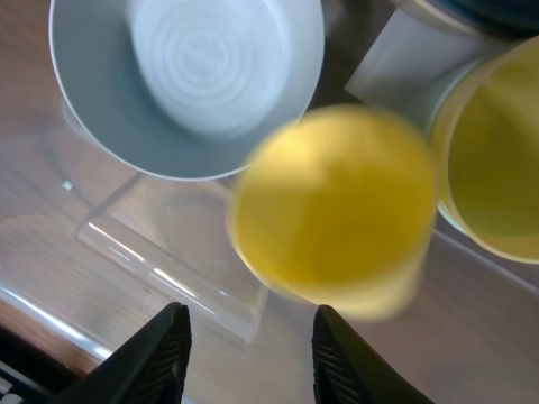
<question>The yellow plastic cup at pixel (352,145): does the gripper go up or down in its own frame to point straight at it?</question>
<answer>Up.</answer>
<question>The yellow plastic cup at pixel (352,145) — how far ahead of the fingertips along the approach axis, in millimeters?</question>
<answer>70 mm.</answer>
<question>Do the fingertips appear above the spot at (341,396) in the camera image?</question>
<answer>Yes.</answer>
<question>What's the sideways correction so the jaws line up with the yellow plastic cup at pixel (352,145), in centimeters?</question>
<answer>4.1 cm to the right.</answer>
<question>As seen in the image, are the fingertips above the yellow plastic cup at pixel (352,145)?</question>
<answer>No.</answer>
